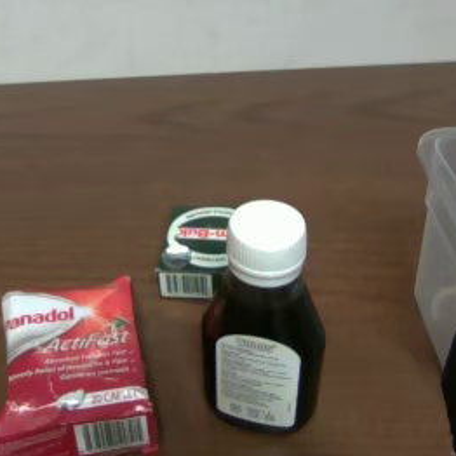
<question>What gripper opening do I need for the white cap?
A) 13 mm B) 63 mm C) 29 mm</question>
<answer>C)</answer>
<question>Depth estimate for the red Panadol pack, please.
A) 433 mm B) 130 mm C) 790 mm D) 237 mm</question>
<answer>D)</answer>
